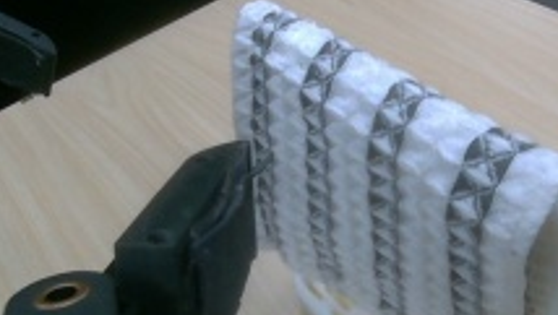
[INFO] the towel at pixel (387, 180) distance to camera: 179 millimetres
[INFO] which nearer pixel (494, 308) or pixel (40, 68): pixel (494, 308)
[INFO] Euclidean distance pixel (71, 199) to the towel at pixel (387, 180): 338 millimetres
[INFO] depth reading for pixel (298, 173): 224 millimetres
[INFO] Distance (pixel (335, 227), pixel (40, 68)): 130 millimetres
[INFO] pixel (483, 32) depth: 493 millimetres
